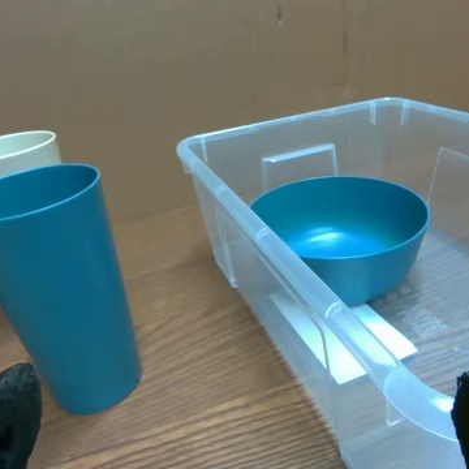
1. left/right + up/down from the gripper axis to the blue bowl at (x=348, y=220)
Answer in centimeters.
10.7 cm to the right, 11.8 cm down
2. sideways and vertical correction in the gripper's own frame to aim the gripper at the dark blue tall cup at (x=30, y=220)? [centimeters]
11.9 cm to the left, 2.1 cm down
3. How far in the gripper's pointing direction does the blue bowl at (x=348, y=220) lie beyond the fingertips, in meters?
0.356 m
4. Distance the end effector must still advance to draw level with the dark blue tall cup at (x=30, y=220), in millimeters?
138 mm
